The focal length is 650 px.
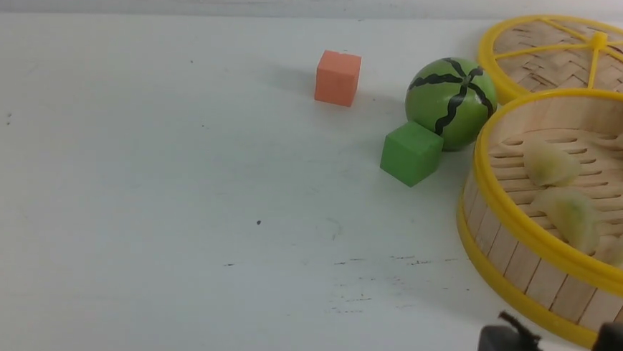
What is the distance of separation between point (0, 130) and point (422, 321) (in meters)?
0.38

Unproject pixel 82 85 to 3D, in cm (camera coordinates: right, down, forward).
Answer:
(-21.2, -8.3, 60.6)

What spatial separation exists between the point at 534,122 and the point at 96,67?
407 millimetres

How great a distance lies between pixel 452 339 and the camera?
41.2 cm

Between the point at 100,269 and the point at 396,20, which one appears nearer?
the point at 100,269

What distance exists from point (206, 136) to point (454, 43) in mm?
329

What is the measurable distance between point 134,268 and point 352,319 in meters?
0.15

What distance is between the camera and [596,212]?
452mm

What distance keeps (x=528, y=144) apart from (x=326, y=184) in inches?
6.45

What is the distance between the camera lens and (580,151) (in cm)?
53.0

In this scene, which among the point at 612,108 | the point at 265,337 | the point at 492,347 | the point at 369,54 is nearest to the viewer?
the point at 492,347

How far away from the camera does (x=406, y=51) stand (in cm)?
71.3

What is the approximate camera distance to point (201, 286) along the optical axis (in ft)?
1.40

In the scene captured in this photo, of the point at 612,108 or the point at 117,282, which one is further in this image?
the point at 612,108

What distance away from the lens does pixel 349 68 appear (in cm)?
60.4

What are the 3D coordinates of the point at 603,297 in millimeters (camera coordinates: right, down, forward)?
(172, 72, 381)

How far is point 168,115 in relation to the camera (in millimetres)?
579

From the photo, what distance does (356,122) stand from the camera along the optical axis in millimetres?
597

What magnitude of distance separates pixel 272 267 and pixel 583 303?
20.0 centimetres

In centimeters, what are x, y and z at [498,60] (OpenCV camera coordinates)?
(18.7, -11.4, 65.6)

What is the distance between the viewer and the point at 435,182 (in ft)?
1.76

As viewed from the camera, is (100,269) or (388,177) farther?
(388,177)

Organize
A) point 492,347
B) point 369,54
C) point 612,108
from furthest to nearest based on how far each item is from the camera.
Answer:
point 369,54 > point 612,108 > point 492,347
